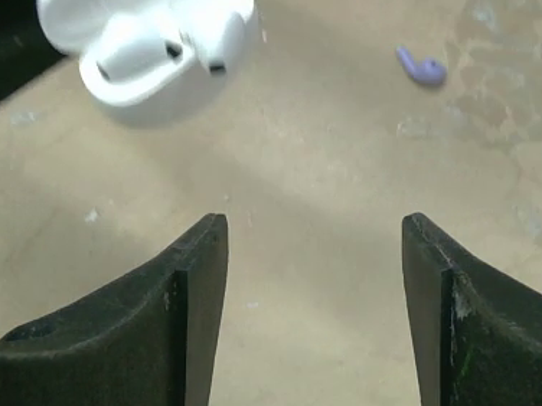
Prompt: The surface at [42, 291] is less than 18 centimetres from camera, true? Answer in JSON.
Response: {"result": false}

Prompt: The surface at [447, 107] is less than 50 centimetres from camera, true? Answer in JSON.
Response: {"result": true}

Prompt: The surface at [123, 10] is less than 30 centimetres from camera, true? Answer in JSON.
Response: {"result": true}

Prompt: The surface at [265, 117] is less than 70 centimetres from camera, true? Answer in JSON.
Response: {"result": true}

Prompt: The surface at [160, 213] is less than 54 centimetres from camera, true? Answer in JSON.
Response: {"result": true}

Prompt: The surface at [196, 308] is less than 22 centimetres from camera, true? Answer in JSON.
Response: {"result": true}

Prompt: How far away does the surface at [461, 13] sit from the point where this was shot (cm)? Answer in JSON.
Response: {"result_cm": 33.9}

